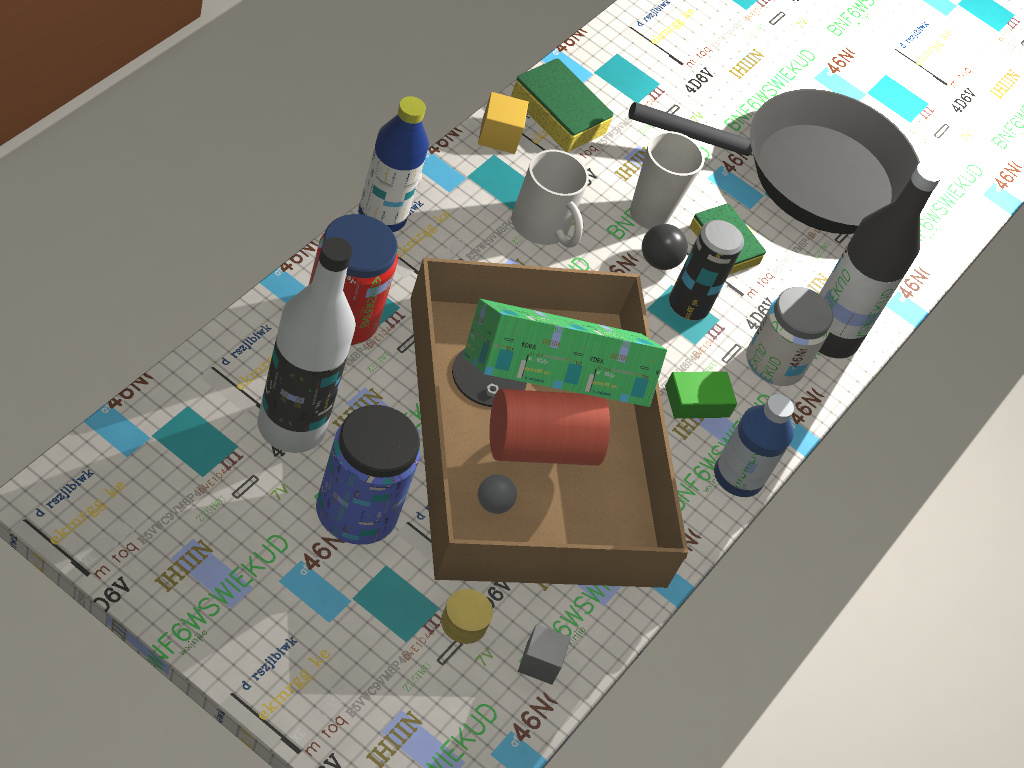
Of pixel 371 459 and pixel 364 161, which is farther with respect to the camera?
pixel 364 161

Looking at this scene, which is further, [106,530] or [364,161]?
[364,161]

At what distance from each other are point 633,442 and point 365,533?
1.179ft

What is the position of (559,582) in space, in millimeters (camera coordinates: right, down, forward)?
(51, 213, 2045)

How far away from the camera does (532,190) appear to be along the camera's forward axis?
2.276 meters

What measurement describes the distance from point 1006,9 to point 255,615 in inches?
61.32

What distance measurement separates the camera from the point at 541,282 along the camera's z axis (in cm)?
222.6

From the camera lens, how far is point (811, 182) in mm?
2506

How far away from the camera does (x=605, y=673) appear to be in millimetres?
1995

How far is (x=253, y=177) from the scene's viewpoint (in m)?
3.222

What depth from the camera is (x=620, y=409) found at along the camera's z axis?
86.82 inches

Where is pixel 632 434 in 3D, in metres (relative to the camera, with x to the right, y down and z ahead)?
(0.139, 0.058, 2.188)

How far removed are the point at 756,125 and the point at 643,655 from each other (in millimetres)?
833

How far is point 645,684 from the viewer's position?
2819 millimetres

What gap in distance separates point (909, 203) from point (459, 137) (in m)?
0.586

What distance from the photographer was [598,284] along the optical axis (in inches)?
88.17

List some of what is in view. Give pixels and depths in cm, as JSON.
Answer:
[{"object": "bottle", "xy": [309, 356], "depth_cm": 192.9}, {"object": "cube", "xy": [544, 654], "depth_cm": 194.6}]
